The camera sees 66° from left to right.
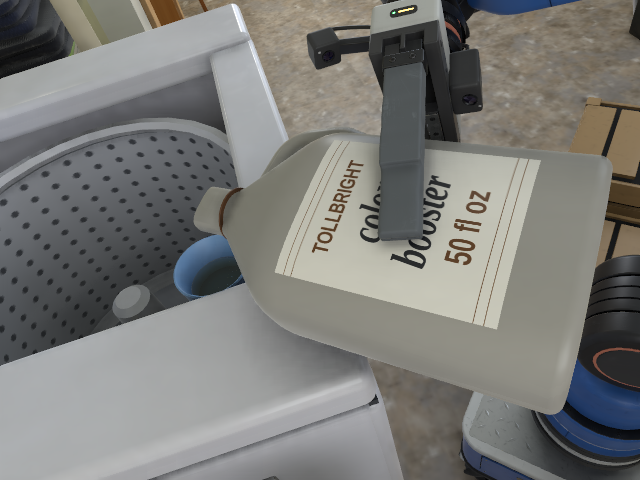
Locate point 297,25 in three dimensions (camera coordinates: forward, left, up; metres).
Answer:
(2.682, 0.122, 1.164)

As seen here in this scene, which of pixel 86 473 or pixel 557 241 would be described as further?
pixel 86 473

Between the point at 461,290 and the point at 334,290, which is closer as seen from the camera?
the point at 461,290

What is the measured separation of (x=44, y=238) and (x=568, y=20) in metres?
2.29

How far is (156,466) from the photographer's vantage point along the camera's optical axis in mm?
360

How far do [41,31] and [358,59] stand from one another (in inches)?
60.96

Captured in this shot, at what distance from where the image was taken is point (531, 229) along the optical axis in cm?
26.0

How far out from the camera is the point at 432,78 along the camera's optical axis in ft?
1.13

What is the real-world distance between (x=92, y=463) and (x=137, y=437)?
0.114 ft

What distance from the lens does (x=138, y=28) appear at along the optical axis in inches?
55.93

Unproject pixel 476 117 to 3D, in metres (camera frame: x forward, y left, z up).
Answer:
(1.908, -0.604, 0.473)

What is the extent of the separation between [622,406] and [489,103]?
4.930 feet

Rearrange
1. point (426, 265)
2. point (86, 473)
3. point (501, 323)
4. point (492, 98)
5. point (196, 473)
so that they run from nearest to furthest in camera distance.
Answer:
1. point (501, 323)
2. point (426, 265)
3. point (86, 473)
4. point (196, 473)
5. point (492, 98)

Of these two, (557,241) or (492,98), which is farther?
(492,98)

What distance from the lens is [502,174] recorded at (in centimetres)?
28.3

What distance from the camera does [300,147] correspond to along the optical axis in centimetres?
39.9

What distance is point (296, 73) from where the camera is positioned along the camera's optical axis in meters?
2.37

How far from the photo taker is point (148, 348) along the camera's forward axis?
40.4 cm

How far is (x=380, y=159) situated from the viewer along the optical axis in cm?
29.5

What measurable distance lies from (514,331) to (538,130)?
1.76 meters

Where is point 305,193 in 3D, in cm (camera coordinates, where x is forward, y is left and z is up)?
(32.4, 0.9, 3.0)

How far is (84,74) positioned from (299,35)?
205.0 cm

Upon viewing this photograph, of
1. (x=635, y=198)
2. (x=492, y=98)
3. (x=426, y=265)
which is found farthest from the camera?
(x=492, y=98)
